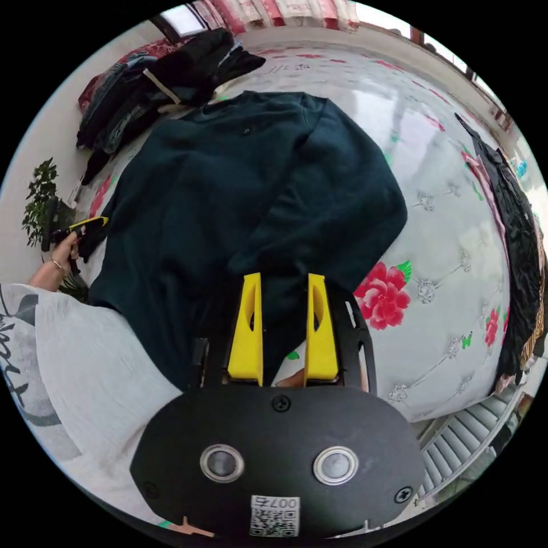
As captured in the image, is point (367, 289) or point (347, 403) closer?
point (347, 403)

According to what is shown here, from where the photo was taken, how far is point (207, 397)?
1.76 inches

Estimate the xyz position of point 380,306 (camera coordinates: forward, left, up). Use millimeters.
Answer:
(146, -112, -29)

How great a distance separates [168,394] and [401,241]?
388 millimetres

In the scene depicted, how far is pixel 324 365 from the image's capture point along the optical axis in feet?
0.198

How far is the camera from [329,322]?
0.079 m

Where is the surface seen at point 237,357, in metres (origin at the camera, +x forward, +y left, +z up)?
(0.065, 0.017, -0.035)

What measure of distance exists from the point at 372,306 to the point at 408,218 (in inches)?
4.75

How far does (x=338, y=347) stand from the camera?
0.067m

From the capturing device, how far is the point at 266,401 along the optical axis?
44mm

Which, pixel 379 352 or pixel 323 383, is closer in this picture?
pixel 323 383

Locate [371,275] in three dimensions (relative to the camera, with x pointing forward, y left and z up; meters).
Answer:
(0.150, -0.103, 0.004)

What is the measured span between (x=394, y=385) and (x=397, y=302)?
101 mm

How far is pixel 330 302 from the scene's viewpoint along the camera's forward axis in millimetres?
90

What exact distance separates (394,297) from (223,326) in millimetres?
169

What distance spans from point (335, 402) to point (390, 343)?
14.7cm

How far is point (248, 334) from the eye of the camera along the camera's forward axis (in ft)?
0.245

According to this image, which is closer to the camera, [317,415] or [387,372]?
[317,415]

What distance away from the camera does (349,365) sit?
0.059 metres

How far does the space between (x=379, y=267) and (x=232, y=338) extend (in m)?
0.159

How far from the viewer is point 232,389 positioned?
0.047m
